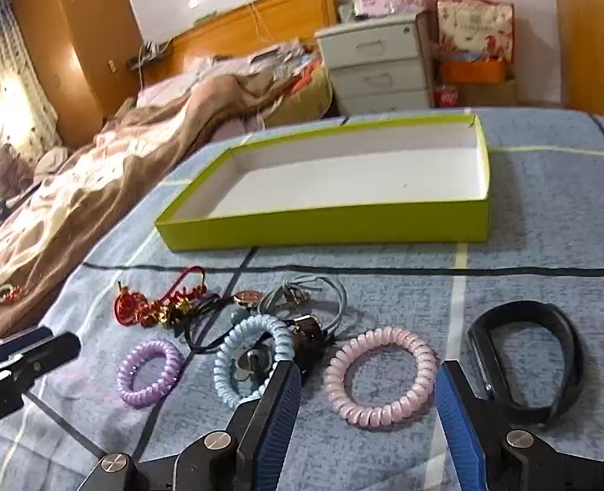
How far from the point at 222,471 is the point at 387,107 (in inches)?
57.86

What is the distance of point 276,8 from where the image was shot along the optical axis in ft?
5.20

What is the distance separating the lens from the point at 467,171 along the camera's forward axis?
276 millimetres

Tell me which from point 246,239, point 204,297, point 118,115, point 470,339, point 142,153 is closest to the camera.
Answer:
point 470,339

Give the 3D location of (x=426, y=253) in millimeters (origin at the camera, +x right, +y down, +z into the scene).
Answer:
(78, 4, 219)

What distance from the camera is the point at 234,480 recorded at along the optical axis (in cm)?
6.6

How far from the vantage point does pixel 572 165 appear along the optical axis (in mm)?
241

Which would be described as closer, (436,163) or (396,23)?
(436,163)

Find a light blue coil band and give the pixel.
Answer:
(250, 356)

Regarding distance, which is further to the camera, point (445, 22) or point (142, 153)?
point (445, 22)

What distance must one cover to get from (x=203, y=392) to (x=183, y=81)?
2018 mm

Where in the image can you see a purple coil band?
(149, 373)

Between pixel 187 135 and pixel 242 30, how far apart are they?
1267 mm

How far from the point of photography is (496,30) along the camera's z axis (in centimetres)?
118.0

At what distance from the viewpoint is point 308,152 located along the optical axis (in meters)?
0.38

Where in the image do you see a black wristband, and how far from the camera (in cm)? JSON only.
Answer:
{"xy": [528, 368], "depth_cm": 13.5}

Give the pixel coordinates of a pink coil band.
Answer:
[380,379]

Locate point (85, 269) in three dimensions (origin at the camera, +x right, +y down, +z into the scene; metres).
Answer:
(-0.255, 0.021, 0.368)

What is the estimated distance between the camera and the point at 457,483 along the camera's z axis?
10.9 cm

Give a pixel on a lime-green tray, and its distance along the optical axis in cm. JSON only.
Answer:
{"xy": [321, 227], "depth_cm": 24.5}

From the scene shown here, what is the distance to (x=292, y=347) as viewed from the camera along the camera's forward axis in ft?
0.57

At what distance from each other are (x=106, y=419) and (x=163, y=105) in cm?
190.3
